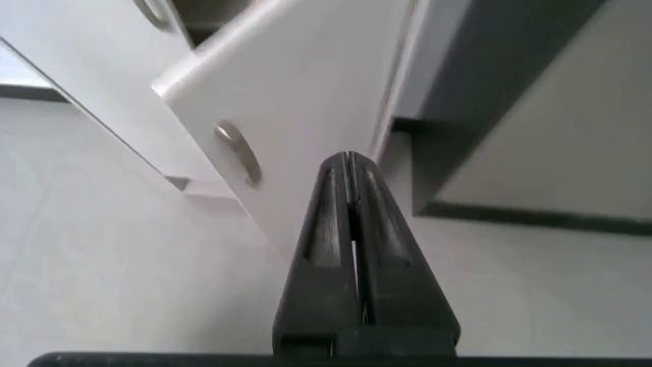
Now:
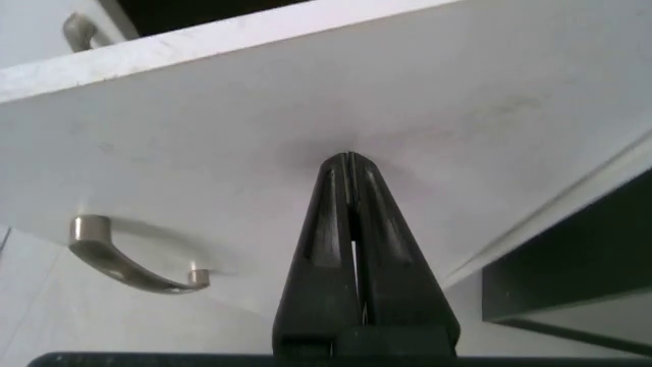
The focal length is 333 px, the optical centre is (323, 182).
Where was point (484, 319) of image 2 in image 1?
[414, 214]
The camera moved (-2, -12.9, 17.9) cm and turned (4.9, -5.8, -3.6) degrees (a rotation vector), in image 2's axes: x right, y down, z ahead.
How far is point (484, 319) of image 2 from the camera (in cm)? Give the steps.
Same point in image 1: (414, 214)
Lens distortion: small
Without the rotation = (414, 214) rotated by (-4.9, 5.8, 3.6) degrees = (450, 252)
Shift in y = 252 - 319 = -67 px
Pixels from centre = 252 - 182 = 70 px
Depth = (focal length * move down - pixels from centre * move ahead) / shift = (333 * (-12.9) - 70 * 17.9) / (-67) = (-4295.7 - 1253) / (-67) = -5548.7 / (-67) = 82.8 cm
